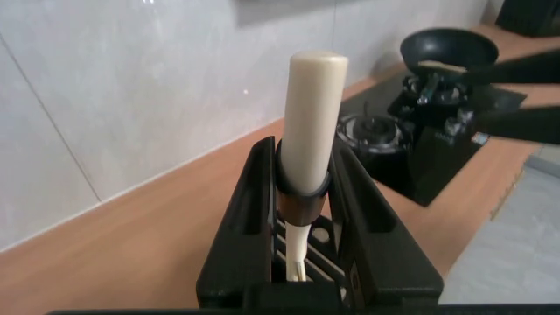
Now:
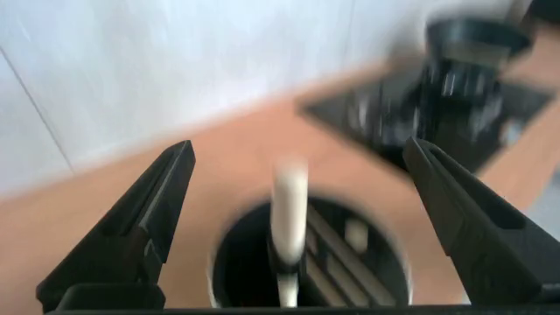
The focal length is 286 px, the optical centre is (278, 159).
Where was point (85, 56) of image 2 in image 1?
[106, 105]
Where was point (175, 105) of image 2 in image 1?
[183, 136]
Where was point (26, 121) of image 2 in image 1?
[61, 164]
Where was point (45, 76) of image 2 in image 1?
[75, 126]
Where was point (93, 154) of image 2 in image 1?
[116, 186]
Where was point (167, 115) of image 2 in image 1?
[177, 145]
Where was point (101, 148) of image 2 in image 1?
[123, 180]
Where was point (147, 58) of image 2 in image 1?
[157, 100]
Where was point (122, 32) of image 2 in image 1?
[135, 82]
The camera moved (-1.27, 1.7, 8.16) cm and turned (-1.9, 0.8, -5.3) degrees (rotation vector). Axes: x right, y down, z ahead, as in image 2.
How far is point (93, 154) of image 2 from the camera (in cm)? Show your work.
Match in image 1: (116, 186)
Lens distortion: small
Without the rotation = (116, 186) rotated by (1.9, -0.8, 5.3) degrees = (110, 161)
Shift in x = 110 − 93 = 17 px
Pixels from centre = 110 − 278 = -168 px
Depth = (focal length × move right − pixels from centre × move ahead) / shift = (286 × (-1.27) − (-168) × 8.16) / 17 = (-363.22 − (-1370.88)) / 17 = 1007.66 / 17 = 59.3 cm
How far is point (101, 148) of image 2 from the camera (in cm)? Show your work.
Match in image 1: (123, 180)
Lens distortion: small
Without the rotation = (123, 180) rotated by (1.9, -0.8, 5.3) degrees = (117, 156)
Shift in x = 117 − 101 = 16 px
Pixels from centre = 117 − 278 = -161 px
Depth = (focal length × move right − pixels from centre × move ahead) / shift = (286 × (-1.27) − (-161) × 8.16) / 16 = (-363.22 − (-1313.76)) / 16 = 950.54 / 16 = 59.4 cm
